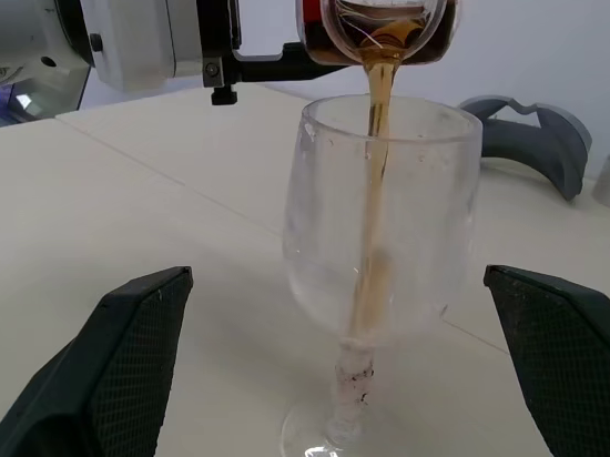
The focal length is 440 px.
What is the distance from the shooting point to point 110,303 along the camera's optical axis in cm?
7.4

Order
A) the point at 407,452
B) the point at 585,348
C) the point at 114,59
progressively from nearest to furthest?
the point at 585,348 → the point at 114,59 → the point at 407,452

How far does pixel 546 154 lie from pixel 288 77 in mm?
432

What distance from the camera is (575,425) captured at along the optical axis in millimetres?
72

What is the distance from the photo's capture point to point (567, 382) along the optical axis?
74 millimetres

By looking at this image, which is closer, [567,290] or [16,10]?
[567,290]

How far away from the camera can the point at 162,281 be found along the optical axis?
0.284 feet

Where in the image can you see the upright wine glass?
(373, 307)

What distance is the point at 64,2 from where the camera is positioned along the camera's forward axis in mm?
163

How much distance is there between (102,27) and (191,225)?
0.280m

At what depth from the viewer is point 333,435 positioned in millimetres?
230

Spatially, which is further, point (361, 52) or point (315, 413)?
point (315, 413)

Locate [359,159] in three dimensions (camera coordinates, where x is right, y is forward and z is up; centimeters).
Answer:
(1.7, 13.9, 2.2)

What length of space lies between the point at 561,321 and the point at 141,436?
2.90 inches

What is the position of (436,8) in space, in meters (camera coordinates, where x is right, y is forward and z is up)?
(0.041, 0.140, 0.069)

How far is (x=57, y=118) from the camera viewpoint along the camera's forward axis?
2.104 ft

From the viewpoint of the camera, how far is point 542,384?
8.1 centimetres

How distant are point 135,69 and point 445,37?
0.103 m
